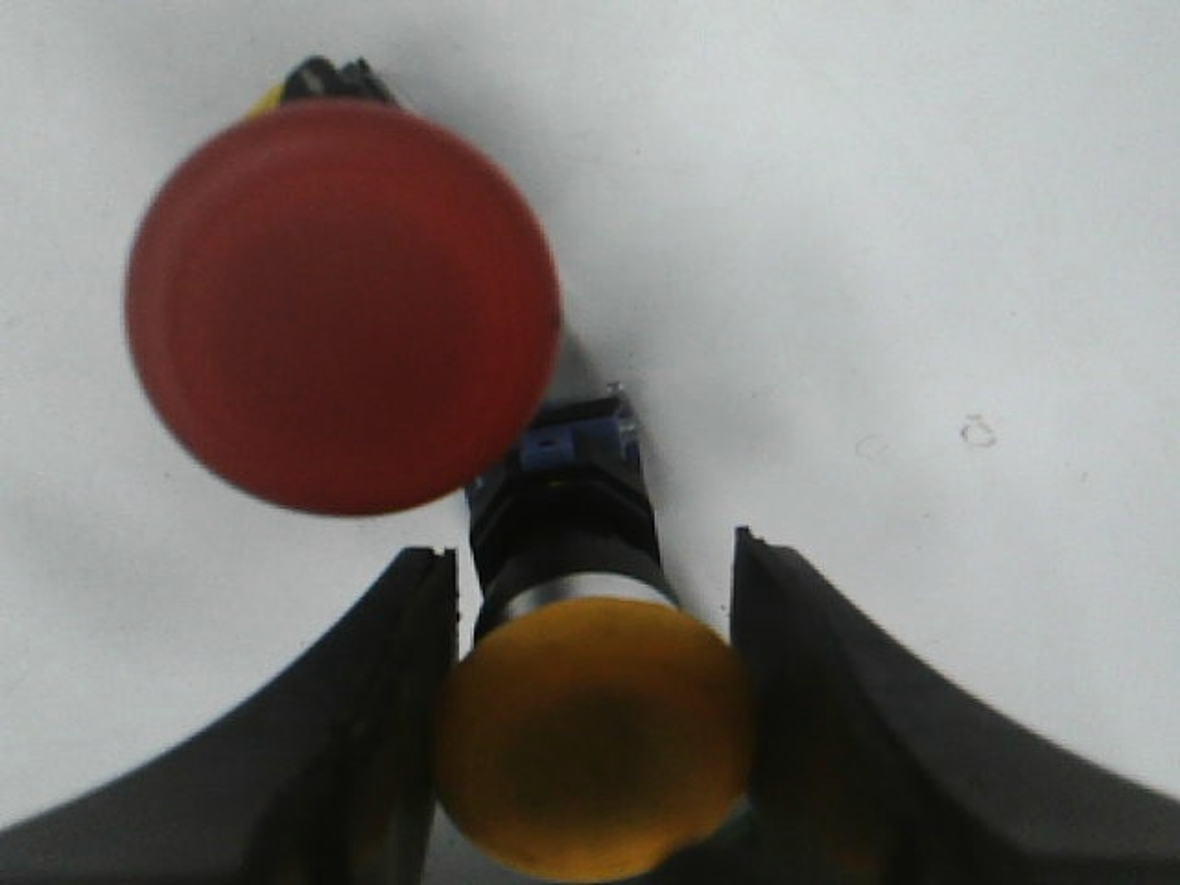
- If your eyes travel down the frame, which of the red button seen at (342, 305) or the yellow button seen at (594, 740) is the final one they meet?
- the yellow button
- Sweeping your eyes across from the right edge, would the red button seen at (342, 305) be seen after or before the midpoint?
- after
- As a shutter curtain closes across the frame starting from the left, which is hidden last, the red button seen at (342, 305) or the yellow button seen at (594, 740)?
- the yellow button
